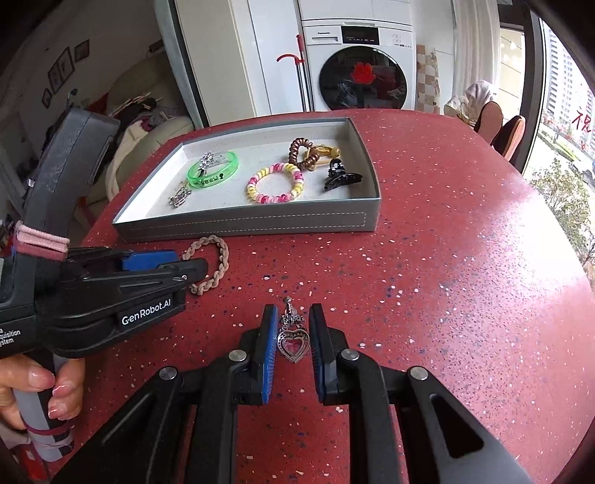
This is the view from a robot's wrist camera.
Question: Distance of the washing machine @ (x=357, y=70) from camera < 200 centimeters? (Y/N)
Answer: Y

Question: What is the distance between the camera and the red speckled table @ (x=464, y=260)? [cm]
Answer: 15.5

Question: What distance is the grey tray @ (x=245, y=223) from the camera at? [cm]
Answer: 19.4

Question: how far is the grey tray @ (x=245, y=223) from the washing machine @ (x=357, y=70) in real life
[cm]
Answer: 123.3

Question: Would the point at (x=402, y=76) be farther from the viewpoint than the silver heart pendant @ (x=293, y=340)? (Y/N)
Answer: Y

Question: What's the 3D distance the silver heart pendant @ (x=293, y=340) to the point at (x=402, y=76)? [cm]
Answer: 137.7

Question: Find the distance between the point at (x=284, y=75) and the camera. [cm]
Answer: 100.3

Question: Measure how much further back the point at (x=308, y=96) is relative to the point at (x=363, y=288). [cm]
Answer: 76.9

